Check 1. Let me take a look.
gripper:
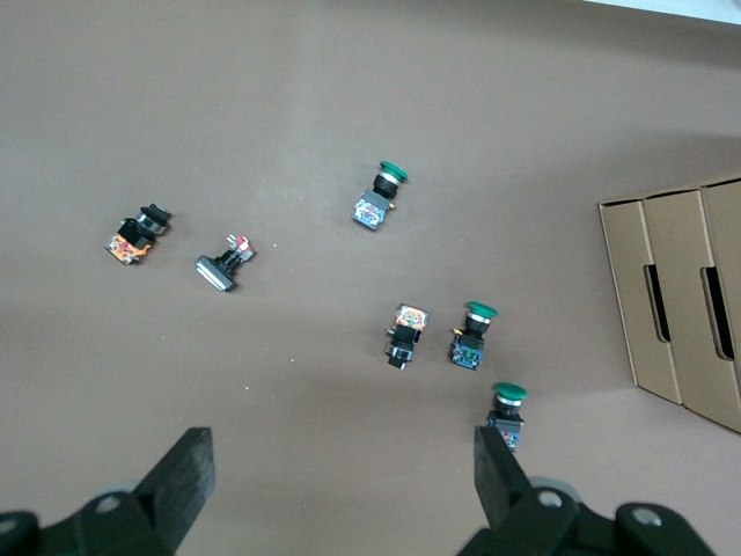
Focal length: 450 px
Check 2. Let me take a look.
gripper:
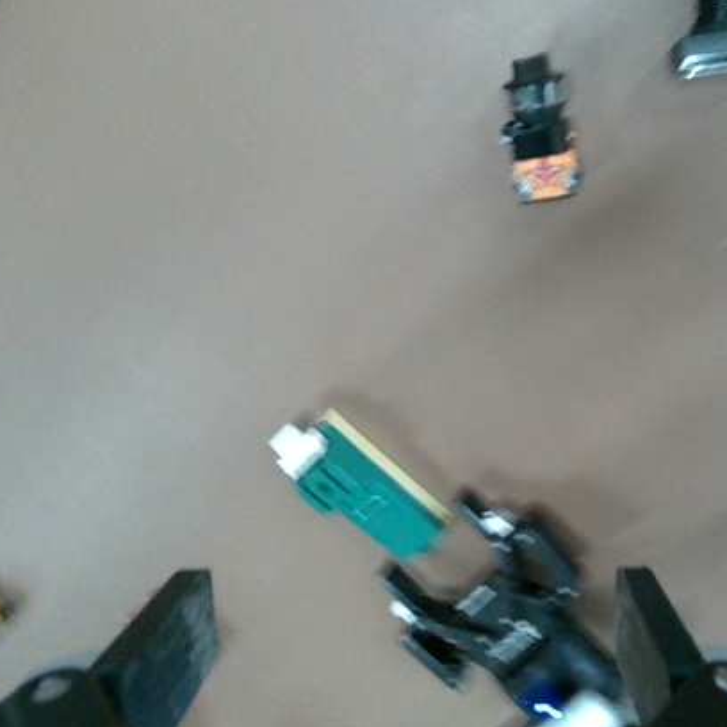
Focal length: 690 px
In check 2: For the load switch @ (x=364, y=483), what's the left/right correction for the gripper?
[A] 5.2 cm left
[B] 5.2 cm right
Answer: A
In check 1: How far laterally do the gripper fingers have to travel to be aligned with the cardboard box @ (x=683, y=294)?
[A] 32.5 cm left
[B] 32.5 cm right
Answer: B
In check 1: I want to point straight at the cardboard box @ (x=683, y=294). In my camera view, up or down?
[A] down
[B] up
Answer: B
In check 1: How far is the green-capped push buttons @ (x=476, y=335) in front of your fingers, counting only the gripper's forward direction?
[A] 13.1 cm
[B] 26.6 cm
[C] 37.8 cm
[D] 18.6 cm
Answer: C
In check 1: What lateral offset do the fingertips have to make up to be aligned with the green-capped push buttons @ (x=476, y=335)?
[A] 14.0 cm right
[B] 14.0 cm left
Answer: A
